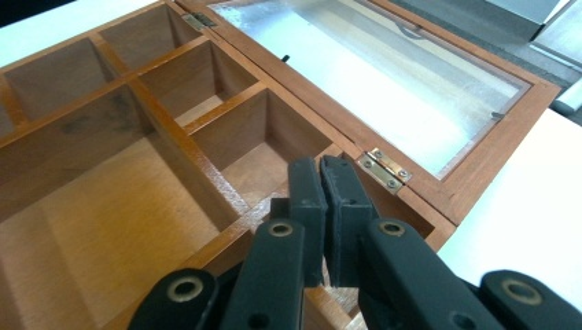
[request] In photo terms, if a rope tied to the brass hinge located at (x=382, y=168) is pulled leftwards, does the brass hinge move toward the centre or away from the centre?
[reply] Toward the centre.
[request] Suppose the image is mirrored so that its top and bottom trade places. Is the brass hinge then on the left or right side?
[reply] Right.
